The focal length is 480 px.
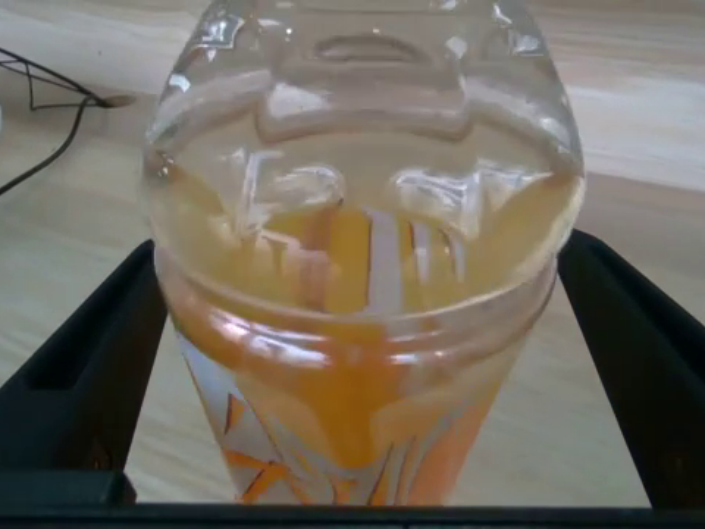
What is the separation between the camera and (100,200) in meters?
0.394

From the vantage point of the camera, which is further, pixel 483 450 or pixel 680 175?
pixel 680 175

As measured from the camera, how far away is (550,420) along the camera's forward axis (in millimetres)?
233

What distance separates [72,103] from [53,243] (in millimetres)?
323

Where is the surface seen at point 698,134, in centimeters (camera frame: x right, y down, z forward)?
(27.5, -10.4, 39.1)

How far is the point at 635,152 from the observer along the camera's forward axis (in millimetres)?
417

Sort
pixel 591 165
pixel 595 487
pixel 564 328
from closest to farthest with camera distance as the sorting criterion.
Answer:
pixel 595 487, pixel 564 328, pixel 591 165

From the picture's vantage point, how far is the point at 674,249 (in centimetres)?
34.7

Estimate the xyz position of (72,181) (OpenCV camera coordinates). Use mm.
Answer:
(-252, -75, 423)

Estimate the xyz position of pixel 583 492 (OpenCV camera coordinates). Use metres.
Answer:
(0.097, 0.096, 0.206)

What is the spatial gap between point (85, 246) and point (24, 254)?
4.2 centimetres

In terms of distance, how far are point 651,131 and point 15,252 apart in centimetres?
50.3

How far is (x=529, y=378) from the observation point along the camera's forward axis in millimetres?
254

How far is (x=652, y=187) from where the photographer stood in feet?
1.367

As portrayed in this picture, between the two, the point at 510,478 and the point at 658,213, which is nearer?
the point at 510,478

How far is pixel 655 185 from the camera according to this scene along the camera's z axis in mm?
419

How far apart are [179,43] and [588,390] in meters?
0.550

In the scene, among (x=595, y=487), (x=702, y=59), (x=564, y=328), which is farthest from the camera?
(x=702, y=59)

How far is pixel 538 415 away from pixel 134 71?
612 mm

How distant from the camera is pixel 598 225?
369mm

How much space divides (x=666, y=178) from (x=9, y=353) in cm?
49.8

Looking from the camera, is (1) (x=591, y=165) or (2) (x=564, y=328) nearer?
(2) (x=564, y=328)

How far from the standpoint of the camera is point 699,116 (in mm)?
384
